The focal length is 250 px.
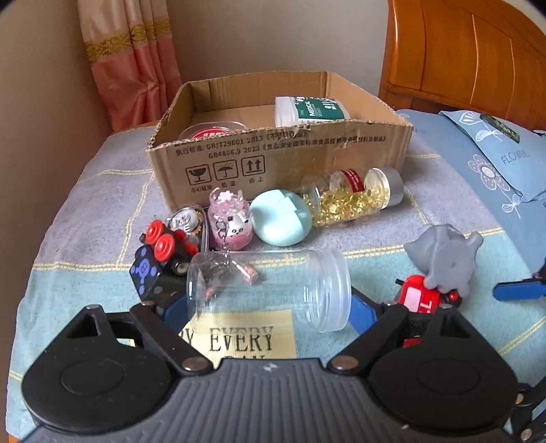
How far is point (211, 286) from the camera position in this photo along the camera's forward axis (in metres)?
0.118

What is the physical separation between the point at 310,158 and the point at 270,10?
784 mm

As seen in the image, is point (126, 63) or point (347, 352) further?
point (126, 63)

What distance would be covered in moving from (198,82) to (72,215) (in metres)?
0.275

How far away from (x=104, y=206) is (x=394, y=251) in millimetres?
307

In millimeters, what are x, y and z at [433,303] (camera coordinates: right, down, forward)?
(107, 49, 137)

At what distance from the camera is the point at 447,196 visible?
25.5cm

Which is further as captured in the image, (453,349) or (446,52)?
(446,52)

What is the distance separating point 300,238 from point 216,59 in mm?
844

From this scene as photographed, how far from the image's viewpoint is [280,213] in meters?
0.207

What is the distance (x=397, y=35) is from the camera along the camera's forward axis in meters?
0.532

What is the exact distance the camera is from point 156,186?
271mm

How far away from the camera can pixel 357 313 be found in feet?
0.377

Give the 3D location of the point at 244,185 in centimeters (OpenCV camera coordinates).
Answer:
(-2.3, -4.0, 22.8)

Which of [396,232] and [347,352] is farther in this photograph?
[396,232]

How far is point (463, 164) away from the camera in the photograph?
0.494m

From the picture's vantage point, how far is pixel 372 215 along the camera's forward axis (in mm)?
234
